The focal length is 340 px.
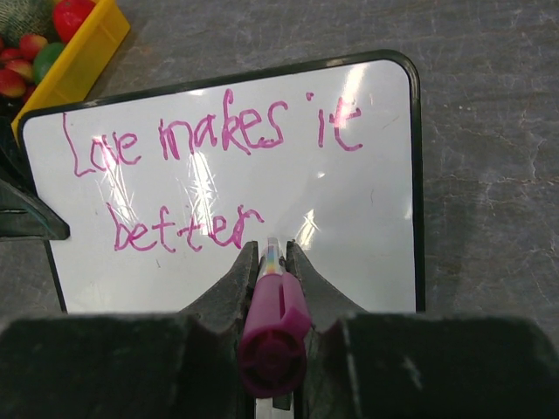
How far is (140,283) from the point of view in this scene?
0.891 feet

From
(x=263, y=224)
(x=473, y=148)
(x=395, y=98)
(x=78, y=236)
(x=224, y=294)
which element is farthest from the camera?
(x=473, y=148)

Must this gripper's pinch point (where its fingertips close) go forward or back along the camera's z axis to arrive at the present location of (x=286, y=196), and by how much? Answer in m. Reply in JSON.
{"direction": "forward", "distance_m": 0.073}

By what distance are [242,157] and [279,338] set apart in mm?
167

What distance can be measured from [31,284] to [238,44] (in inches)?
15.47

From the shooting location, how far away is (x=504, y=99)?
0.314 metres

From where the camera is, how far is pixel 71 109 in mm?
253

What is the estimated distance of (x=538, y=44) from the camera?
1.072 ft

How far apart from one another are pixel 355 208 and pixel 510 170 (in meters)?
0.170

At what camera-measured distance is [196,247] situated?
9.82 inches

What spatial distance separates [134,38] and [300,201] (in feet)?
1.581

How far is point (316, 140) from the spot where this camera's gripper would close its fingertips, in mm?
90

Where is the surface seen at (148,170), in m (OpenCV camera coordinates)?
(-0.093, -0.028, 0.246)

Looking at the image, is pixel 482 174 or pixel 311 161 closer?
pixel 311 161

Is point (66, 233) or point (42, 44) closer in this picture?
point (66, 233)

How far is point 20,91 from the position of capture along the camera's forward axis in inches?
18.55

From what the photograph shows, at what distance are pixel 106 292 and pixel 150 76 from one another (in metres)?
0.332

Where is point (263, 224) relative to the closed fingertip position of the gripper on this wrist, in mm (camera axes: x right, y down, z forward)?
(-8, -8, 82)

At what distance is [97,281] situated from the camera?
0.929 feet

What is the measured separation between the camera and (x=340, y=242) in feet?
0.720

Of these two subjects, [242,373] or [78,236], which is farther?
[78,236]

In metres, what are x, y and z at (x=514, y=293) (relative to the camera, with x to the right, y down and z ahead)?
(0.175, 0.062, 0.250)

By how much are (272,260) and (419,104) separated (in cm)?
13.6

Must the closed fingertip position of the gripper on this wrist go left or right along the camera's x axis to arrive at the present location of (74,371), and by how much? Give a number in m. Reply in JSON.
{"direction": "left", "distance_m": 0.017}

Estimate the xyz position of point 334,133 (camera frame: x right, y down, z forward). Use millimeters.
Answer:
(35, -46, 207)

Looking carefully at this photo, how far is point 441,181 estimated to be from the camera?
300 millimetres

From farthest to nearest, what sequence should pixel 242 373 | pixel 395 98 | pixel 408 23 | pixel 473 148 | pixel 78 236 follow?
1. pixel 408 23
2. pixel 473 148
3. pixel 78 236
4. pixel 395 98
5. pixel 242 373
